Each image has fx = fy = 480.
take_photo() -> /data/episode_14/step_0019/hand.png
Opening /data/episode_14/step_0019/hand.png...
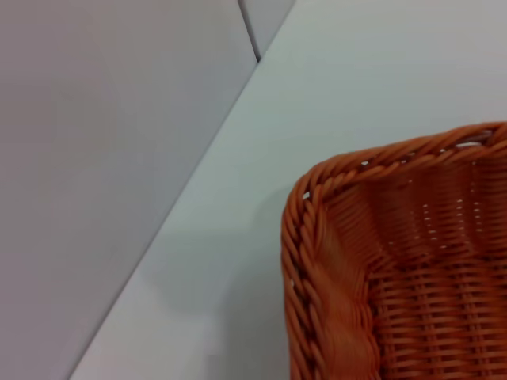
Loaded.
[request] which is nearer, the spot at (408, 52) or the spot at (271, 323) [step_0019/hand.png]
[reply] the spot at (271, 323)
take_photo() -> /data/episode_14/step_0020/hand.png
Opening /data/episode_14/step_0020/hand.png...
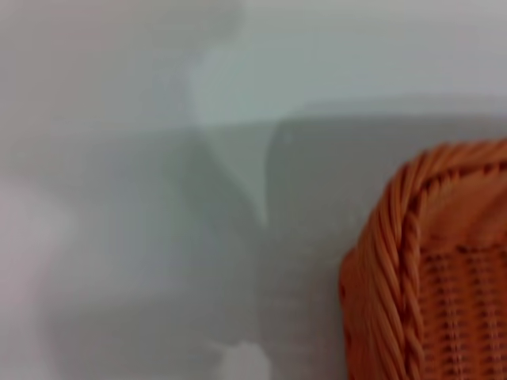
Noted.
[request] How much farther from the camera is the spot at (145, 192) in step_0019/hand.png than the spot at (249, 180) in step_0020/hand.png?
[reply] 2.4 inches
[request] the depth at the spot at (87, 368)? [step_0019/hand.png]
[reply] 11.6 inches
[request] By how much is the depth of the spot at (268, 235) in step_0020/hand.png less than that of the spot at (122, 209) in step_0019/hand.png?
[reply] 1.8 inches
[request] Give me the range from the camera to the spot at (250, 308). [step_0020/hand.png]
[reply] 9.2 inches
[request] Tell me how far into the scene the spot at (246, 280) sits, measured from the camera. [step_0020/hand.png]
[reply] 9.2 inches
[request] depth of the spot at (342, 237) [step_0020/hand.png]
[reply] 9.7 inches
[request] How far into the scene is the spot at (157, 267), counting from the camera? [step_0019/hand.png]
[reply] 12.5 inches
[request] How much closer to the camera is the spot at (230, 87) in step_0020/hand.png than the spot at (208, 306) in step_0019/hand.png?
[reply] 2.3 inches
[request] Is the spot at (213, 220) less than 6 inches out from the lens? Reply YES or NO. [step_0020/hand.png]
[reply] NO
